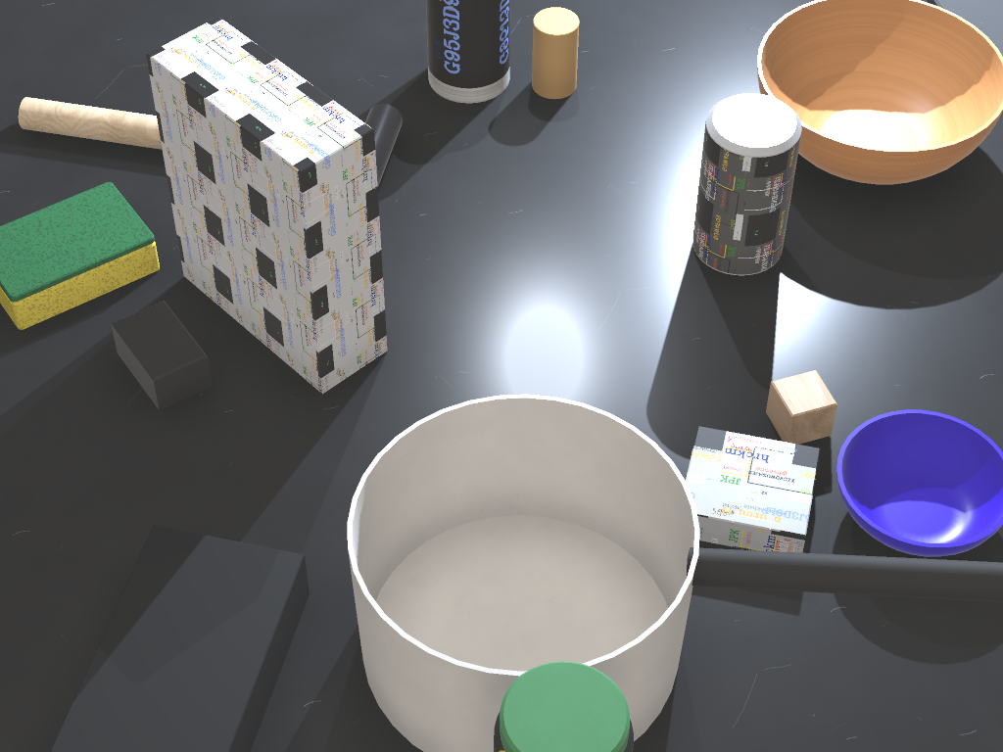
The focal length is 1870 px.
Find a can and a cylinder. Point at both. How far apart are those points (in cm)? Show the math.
Can: pixel (745, 183), depth: about 128.8 cm
Cylinder: pixel (554, 52), depth: about 145.7 cm
Difference across the image: about 17.4 cm
Depth difference = 145.7 - 128.8 = 16.9 cm
Straight-line distance = sqrt(difference across the image^2 + depth difference^2) = sqrt(17.4^2 + 16.9^2) = 24.3 cm
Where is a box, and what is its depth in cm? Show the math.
Location: (272, 201)
Edges: (250, 40), (309, 381)
Span in pixels = sqrt((309 - 250)^2 + (381 - 40)^2) = 346 px
Physical span: about 23.4 cm
Depth = focal length * physical span / span in pixels = 1870 * 23.4 / 346 = 126.5 cm
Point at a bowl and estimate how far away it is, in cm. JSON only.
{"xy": [923, 482], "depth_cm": 122.6}
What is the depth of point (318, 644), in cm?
114.4
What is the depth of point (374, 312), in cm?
126.9
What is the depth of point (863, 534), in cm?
120.2
